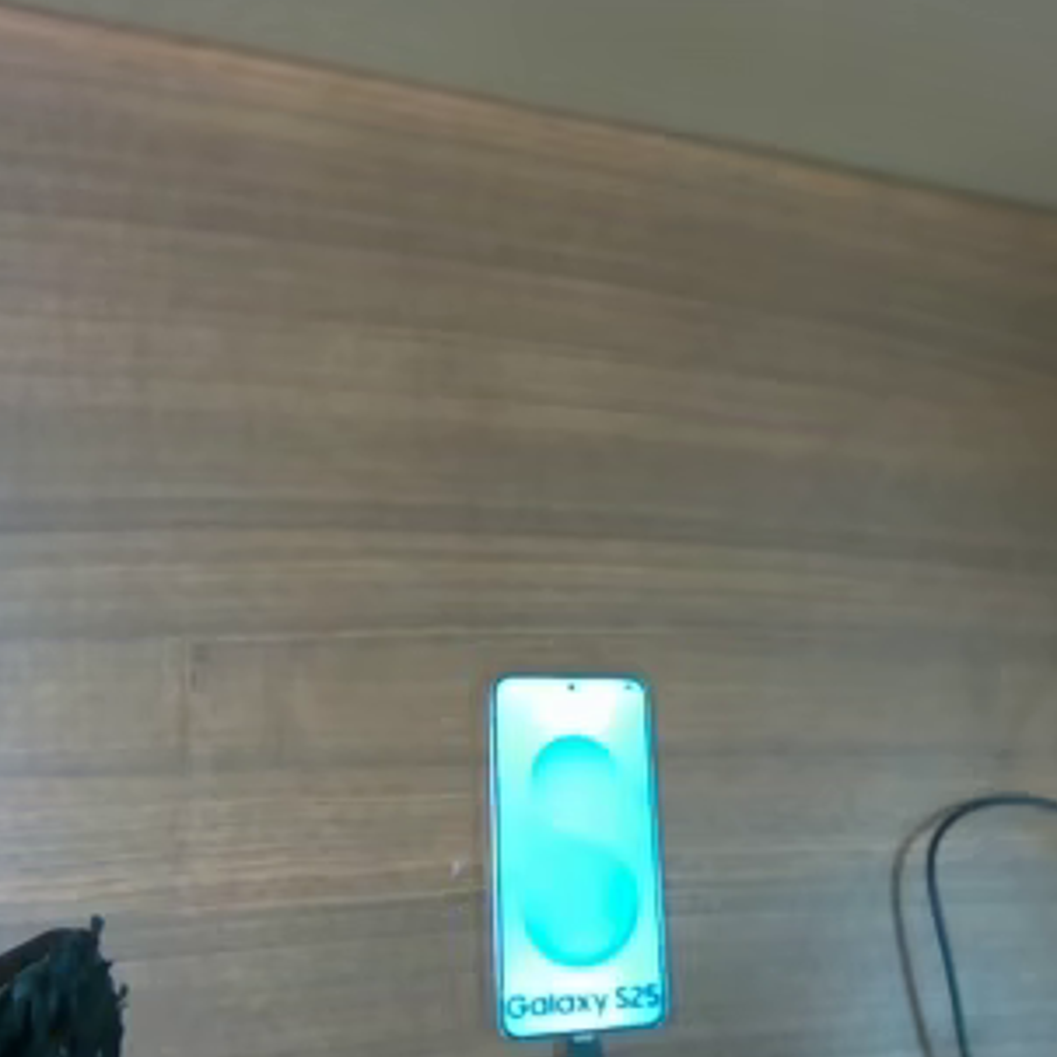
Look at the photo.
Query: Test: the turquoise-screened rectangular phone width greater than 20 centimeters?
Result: no
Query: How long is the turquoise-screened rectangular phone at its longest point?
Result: A ruler laid along the turquoise-screened rectangular phone would read about 14.4 centimeters.
